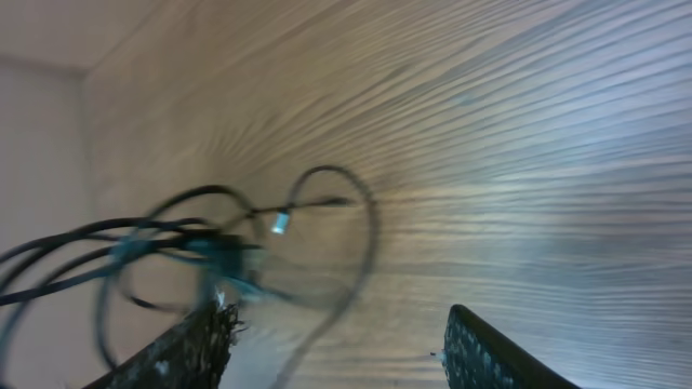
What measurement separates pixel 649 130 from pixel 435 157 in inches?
5.95

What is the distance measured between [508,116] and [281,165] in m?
0.269

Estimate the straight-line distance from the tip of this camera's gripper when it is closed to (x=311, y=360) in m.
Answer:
0.388

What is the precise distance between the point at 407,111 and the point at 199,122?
0.360 meters

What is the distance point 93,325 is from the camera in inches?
32.14

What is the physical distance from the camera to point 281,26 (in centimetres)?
43.0

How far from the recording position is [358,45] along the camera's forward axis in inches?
14.38

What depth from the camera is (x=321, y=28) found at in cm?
39.3

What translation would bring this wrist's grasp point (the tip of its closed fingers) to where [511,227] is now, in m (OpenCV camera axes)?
(0.140, -0.006, 0.194)

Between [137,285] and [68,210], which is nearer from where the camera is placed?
[137,285]

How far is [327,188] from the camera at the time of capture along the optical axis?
0.404m

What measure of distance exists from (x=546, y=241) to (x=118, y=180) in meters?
0.809

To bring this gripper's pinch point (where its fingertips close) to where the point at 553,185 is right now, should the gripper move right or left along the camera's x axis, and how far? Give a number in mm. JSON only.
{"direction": "right", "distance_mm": 162}

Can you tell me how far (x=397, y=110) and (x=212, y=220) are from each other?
0.352 m

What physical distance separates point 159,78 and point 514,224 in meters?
0.616

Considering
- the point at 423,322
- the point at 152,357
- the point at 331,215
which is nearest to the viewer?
the point at 152,357

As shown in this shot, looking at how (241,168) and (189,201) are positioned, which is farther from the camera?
(189,201)

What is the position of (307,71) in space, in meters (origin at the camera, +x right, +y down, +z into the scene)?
(-0.041, -0.142, 0.410)

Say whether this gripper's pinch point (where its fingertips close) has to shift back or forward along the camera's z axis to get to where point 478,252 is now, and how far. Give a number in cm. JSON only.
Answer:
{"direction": "forward", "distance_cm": 21.1}

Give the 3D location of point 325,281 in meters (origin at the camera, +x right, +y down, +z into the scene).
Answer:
(-0.020, 0.105, 0.415)

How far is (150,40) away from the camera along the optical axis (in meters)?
0.628

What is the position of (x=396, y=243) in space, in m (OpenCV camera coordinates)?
(0.054, 0.051, 0.355)

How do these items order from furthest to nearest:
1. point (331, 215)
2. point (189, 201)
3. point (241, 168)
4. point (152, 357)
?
point (189, 201) → point (241, 168) → point (331, 215) → point (152, 357)

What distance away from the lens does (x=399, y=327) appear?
1.179 ft

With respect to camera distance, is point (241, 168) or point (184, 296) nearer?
point (241, 168)

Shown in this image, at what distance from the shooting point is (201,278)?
0.580 meters

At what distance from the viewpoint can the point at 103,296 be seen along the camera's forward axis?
2.727 ft
